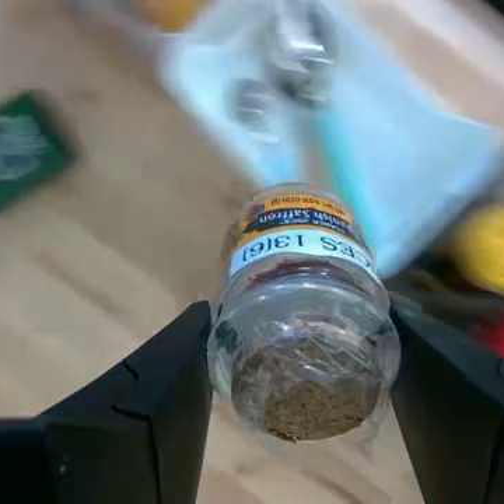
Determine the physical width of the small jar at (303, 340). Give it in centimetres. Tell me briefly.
A gripper closing on the small jar at (303, 340) needs an opening of about 3.3 cm.
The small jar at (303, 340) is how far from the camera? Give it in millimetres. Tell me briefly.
Looking through the camera, the small jar at (303, 340) is about 79 mm away.
